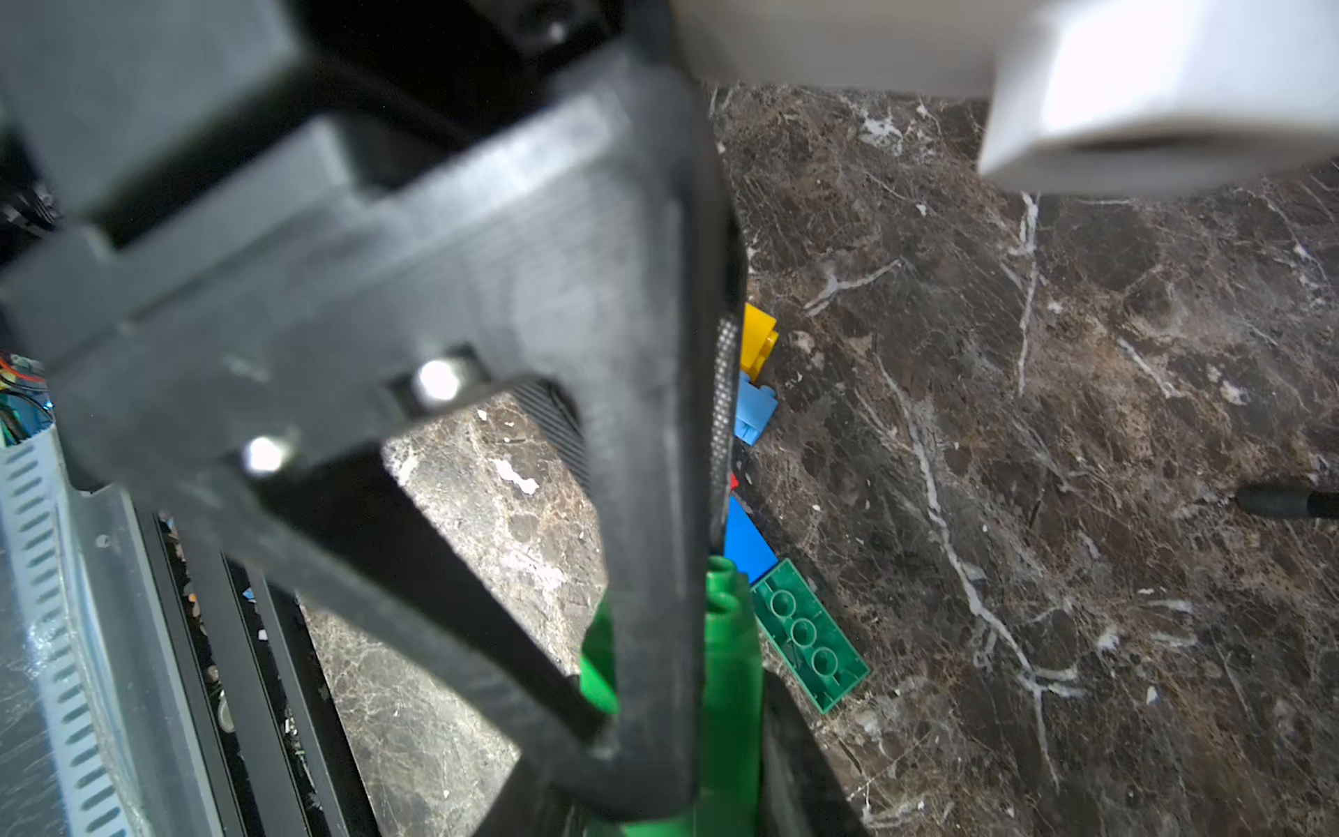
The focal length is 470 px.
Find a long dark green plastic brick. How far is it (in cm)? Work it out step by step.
Location: (820, 655)
Edges: (781, 654), (831, 617)
Apparent size = √((831 − 781)² + (654 − 617)²) = 62 px
Real size ≈ 3.2 cm
Depth = focal length × real size ÷ apparent size = 470 × 3.2 ÷ 62 = 24.3 cm
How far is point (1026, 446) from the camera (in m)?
0.280
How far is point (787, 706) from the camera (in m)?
0.083
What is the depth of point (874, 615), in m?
0.262
